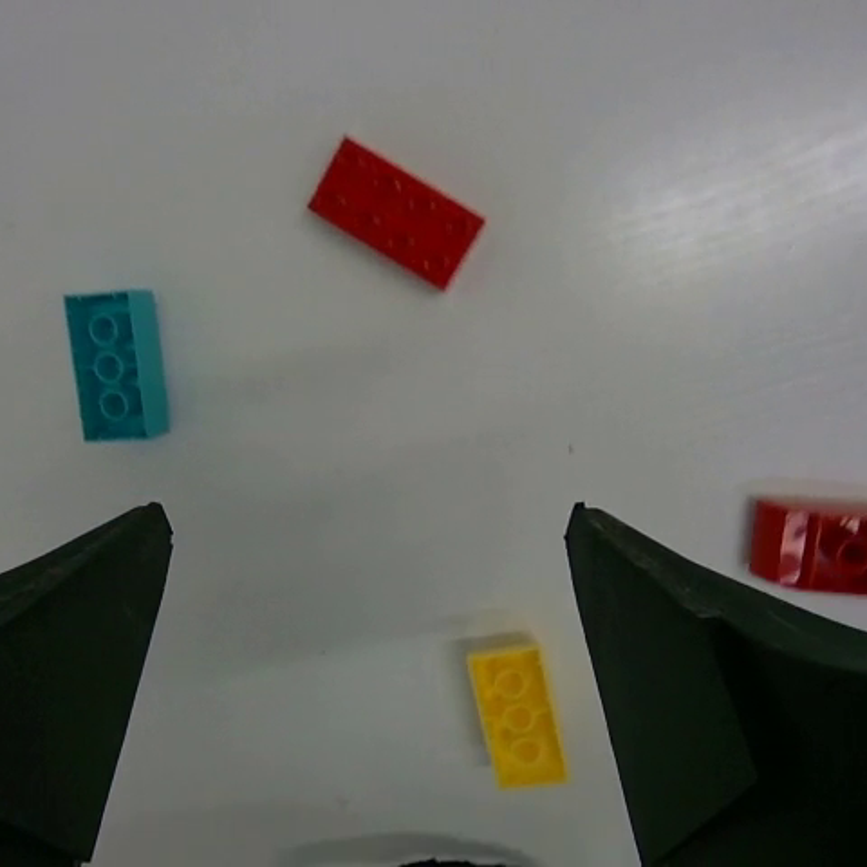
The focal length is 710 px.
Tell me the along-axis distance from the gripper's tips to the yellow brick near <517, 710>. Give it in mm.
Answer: 21 millimeters
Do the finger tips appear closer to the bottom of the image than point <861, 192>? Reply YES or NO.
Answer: YES
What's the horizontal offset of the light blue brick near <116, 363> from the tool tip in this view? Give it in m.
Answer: 0.112 meters left
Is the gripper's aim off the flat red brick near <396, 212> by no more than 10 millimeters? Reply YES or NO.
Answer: NO
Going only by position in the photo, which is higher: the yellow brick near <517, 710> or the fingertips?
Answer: The fingertips
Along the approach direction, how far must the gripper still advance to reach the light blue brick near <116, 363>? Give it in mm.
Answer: 135 millimeters
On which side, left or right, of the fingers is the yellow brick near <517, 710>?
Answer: Right
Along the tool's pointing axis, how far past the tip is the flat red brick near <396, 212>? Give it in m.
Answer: 0.157 meters
